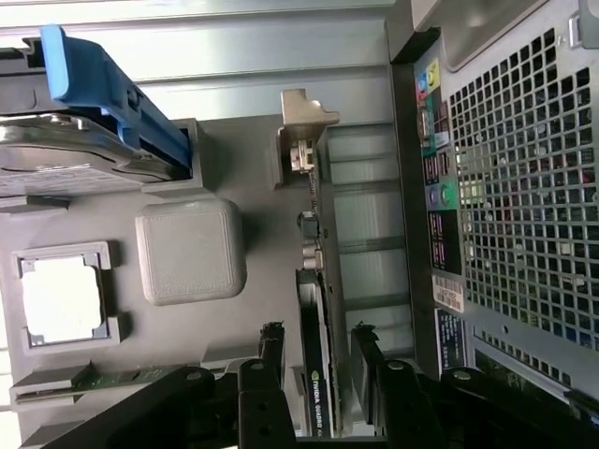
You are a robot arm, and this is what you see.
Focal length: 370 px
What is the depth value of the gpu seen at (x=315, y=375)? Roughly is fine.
174 mm.
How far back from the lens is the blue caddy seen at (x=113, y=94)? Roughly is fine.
96 mm.
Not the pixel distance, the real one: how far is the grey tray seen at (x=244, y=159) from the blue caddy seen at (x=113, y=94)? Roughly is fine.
147 mm.
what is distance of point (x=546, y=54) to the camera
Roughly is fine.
129 mm.
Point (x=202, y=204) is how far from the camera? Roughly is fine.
104 mm.
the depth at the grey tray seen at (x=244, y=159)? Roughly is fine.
242 mm.
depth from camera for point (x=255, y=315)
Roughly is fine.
245 mm.
